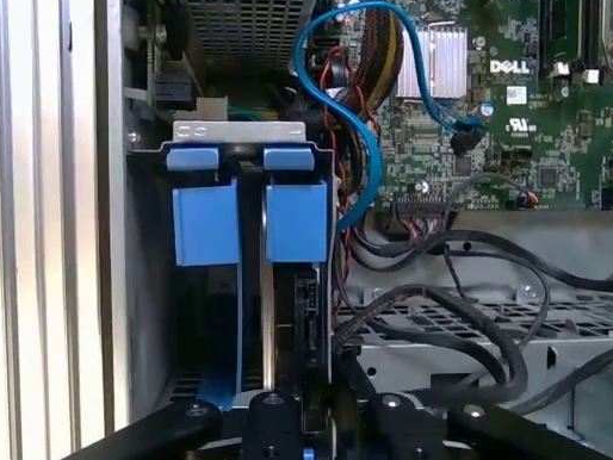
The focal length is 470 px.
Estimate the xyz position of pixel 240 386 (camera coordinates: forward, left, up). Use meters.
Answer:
(0.195, 0.028, -0.065)

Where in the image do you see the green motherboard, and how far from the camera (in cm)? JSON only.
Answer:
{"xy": [519, 78], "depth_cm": 31.0}

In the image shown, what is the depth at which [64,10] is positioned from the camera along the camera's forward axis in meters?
0.29

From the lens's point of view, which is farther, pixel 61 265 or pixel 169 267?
pixel 61 265

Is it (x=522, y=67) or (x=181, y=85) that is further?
(x=522, y=67)

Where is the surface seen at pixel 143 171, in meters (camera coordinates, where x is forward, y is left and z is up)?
(0.162, 0.057, 0.021)

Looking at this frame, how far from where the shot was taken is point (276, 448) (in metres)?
0.09

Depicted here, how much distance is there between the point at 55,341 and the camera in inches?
11.72

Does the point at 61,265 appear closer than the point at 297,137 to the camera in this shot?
No

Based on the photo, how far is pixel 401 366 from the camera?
0.23 m

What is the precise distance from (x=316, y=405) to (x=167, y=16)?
0.15 metres

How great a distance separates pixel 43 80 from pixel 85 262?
0.396 feet

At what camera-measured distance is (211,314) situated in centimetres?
30.3

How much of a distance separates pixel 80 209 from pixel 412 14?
0.804 ft

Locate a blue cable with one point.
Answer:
(353, 120)

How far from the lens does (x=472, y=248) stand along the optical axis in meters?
0.33

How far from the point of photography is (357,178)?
23.1 centimetres

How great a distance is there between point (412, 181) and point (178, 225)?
0.614 ft

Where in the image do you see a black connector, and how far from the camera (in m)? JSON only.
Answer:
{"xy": [304, 298], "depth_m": 0.165}

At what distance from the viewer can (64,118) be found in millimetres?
295
